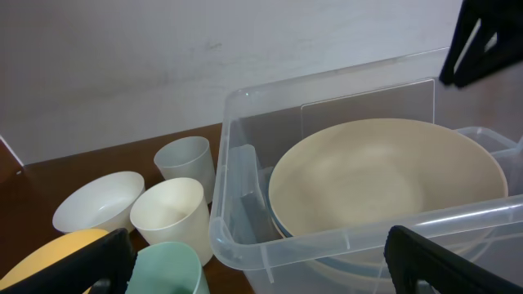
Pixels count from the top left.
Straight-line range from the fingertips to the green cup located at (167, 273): 7.0 in.
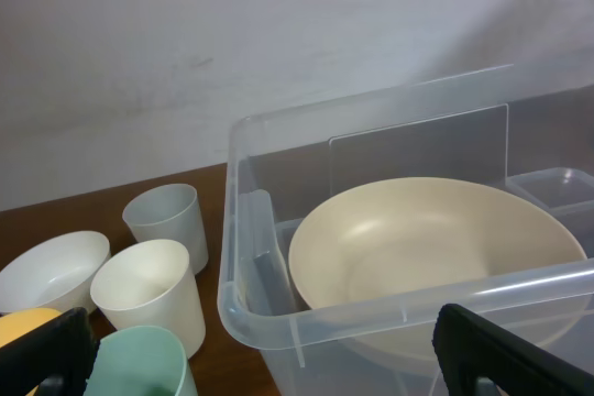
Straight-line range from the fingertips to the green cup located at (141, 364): 6.9 in.
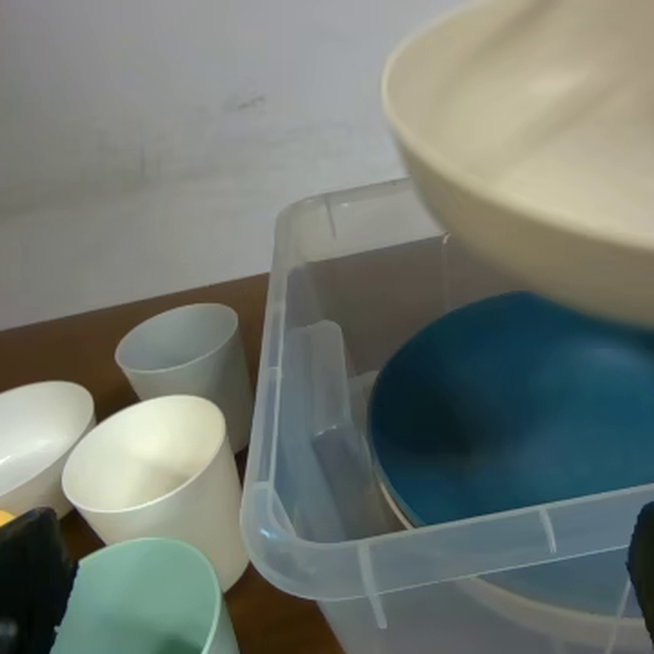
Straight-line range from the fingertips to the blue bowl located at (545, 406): 9.9 in.
